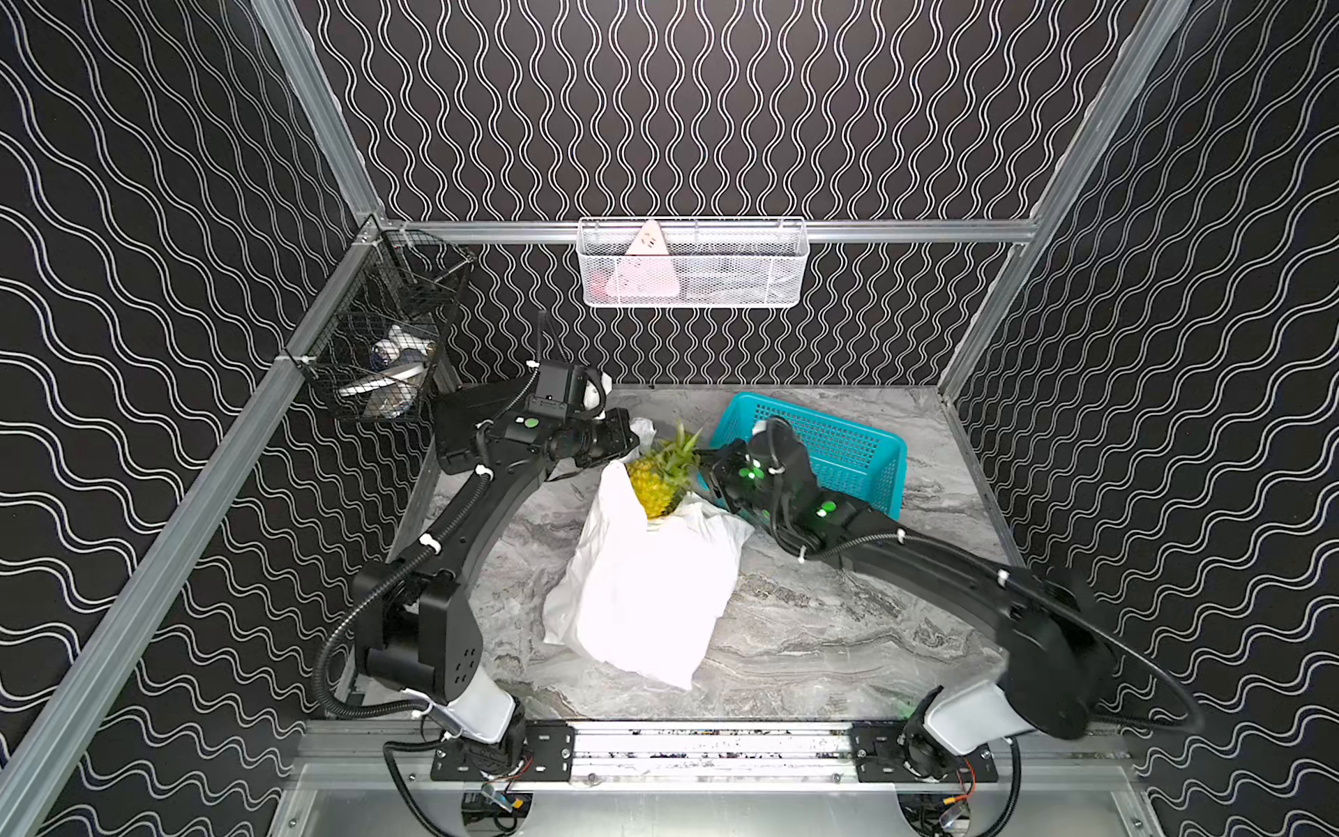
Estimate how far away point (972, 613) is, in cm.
48.3
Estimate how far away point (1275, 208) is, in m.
0.567
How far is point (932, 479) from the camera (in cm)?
107.4
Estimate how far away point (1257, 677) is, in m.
0.582
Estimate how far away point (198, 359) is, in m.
0.599
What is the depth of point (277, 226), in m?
0.720
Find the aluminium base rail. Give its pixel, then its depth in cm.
(632, 754), 77.3 cm
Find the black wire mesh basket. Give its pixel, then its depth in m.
(375, 351), 0.858 m
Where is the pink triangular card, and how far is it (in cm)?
(646, 268), 91.2 cm
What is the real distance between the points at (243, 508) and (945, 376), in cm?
134.7
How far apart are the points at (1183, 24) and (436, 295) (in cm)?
116.2
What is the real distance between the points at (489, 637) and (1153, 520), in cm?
99.5
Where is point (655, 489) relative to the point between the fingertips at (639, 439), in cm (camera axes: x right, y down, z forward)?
2.8, 7.8, -3.8
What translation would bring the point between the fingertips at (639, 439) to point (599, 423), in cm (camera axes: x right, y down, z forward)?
-4.9, -2.1, -10.9
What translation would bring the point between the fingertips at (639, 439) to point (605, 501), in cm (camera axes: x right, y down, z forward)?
-4.4, 9.3, -8.1
